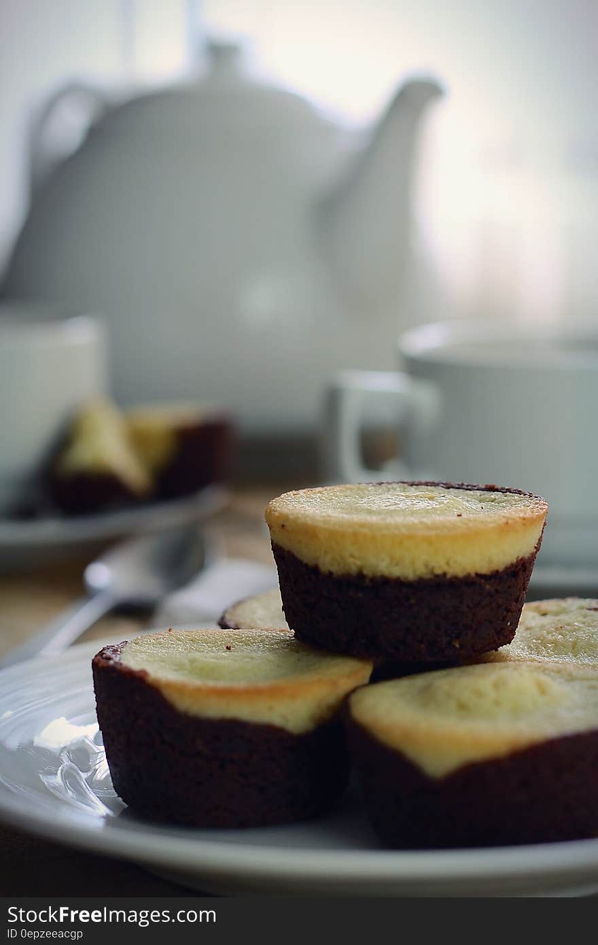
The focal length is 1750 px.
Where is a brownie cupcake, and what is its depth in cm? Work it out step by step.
Location: (406, 567)
Edge pixels: (278, 567), (532, 565)
Apparent size = sqrt((532 - 278)^2 + (567 - 565)^2) = 254 px
Actual size ≈ 6.3 cm
Distance = focal length * actual size / apparent size = 1750 * 6.3 / 254 = 43.4 cm
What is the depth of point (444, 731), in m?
0.391
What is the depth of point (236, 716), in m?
0.411
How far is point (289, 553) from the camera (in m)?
0.449
